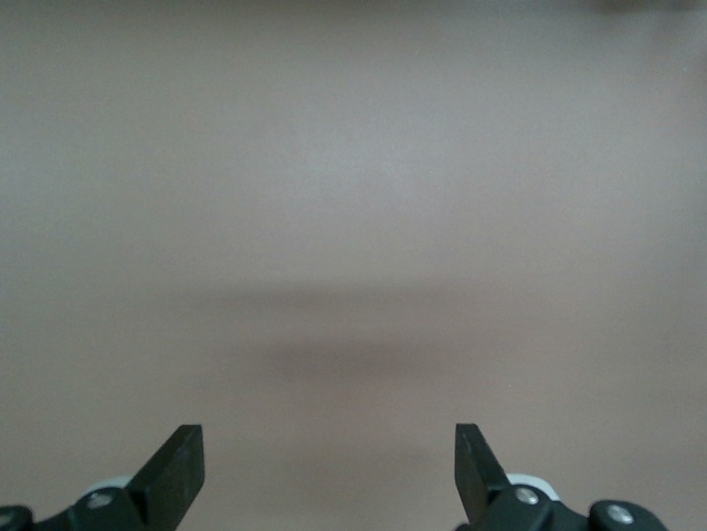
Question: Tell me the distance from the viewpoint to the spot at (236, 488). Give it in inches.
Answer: About 23.2 inches

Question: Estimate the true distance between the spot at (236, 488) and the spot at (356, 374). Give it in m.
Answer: About 0.232 meters

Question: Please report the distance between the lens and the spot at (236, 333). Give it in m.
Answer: About 0.563 meters

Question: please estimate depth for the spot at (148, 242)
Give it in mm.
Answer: About 544 millimeters

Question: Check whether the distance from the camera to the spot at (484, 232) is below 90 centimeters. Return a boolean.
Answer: True

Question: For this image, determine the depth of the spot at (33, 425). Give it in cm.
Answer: About 57.1 centimeters

